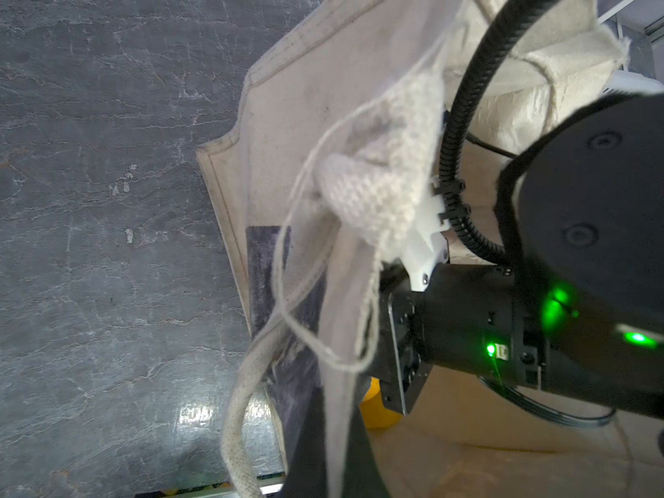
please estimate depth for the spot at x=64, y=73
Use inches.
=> 10.9 in
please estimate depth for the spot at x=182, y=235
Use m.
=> 0.297 m
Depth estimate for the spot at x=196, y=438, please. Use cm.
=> 28.2 cm
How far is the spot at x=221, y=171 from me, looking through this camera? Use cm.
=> 31.0 cm
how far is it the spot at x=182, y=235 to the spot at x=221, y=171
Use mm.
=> 78 mm
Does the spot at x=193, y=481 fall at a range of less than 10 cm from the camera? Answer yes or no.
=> no
